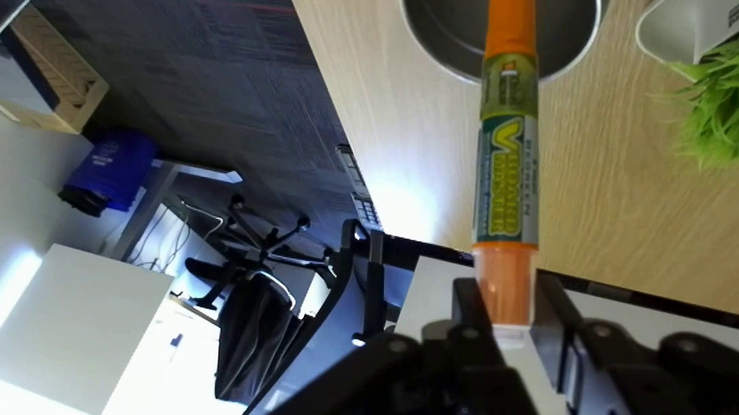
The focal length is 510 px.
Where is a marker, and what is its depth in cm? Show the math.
Location: (505, 206)
Edge pixels: (477, 161), (537, 162)
Span in pixels = √((537 - 477)² + (162 - 161)²) = 60 px
True span ≈ 2.0 cm
Depth = focal length · true span / span in pixels = 510 · 2.0 / 60 = 17.0 cm
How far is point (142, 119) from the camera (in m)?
2.23
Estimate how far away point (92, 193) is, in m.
2.31
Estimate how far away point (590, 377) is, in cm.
12.0
